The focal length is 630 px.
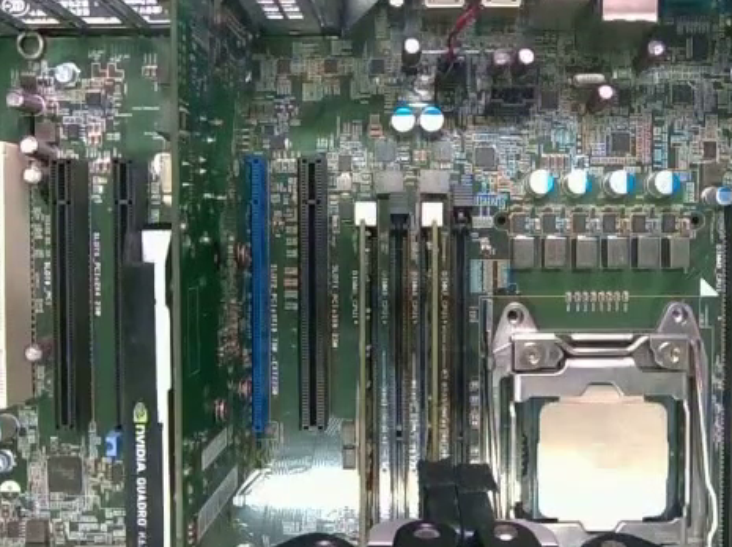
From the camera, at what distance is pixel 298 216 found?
0.693ft

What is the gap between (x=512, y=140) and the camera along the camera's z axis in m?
0.207

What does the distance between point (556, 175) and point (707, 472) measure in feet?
0.370

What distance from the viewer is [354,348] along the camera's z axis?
8.41 inches

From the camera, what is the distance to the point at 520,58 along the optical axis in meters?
0.194

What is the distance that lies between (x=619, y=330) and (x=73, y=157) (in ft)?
0.626

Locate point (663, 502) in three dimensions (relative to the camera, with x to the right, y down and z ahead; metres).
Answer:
(0.099, 0.077, 0.203)

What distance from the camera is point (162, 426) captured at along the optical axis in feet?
0.486

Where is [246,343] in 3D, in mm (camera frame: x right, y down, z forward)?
(-37, 22, 198)

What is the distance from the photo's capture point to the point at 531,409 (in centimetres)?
20.6

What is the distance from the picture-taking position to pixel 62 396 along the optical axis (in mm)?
215

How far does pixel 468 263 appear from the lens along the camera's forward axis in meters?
0.209

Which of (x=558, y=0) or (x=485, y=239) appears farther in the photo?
(x=485, y=239)

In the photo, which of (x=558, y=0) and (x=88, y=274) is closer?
(x=558, y=0)

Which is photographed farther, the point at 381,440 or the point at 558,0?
the point at 381,440

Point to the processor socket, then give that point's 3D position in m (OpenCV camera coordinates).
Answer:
(597, 455), at (0.077, 0.060, 0.203)

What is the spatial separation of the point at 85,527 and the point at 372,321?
0.402 ft

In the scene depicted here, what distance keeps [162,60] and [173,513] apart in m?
0.145
